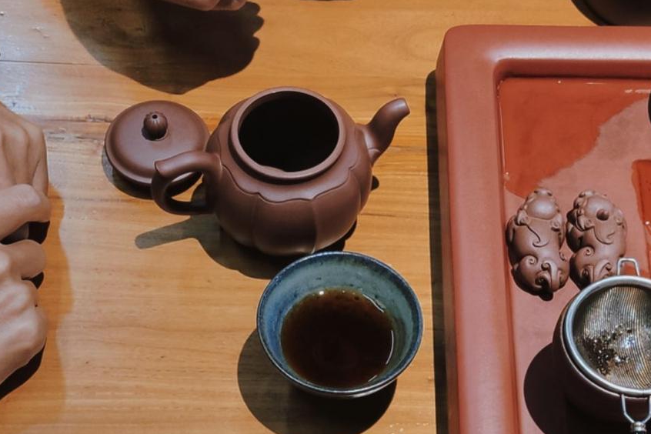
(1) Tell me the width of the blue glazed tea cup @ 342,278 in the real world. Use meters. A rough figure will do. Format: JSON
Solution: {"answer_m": 0.09}
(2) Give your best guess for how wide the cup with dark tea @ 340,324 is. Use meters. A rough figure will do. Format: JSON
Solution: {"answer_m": 0.09}
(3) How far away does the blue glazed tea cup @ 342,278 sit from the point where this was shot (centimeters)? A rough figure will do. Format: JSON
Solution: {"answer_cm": 71}
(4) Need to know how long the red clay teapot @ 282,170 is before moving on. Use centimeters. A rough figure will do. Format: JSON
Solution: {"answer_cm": 13}
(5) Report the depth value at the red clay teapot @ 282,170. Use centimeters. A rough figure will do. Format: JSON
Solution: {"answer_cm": 72}
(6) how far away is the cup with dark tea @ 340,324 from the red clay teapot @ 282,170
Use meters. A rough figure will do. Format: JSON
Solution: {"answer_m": 0.09}
